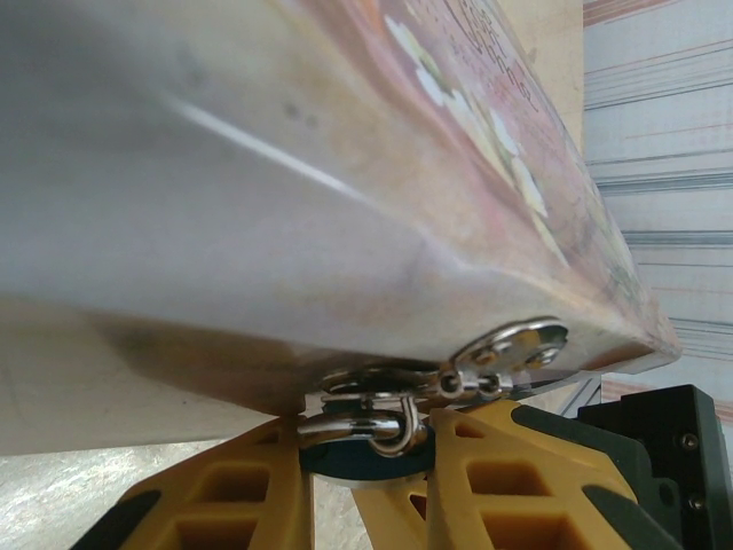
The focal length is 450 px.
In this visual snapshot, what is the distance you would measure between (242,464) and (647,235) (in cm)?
65.9

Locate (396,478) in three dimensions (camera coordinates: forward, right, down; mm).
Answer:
(70, 5, 32)

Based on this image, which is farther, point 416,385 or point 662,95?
point 662,95

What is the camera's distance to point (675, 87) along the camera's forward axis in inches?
21.28

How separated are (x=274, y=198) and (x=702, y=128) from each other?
66.4cm

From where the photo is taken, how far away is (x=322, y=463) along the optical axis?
7.2 centimetres

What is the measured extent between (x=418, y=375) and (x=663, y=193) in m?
0.631

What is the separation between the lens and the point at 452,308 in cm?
6.1

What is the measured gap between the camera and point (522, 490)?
66mm

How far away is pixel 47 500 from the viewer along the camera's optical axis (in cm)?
15.0

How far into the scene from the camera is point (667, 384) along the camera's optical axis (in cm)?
60.8

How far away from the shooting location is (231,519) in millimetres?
57

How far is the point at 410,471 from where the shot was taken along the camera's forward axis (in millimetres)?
71

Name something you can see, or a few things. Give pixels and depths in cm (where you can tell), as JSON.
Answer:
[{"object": "silvery shackle", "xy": [356, 425], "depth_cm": 7.1}, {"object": "metal hasp", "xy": [512, 347]}, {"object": "padlock", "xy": [363, 456], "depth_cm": 7.4}, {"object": "pink tin", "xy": [286, 173], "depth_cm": 3.8}]

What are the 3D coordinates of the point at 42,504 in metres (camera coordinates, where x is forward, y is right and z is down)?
(0.149, -0.107, 0.077)

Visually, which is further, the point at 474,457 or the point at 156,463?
the point at 156,463

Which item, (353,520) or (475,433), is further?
(475,433)
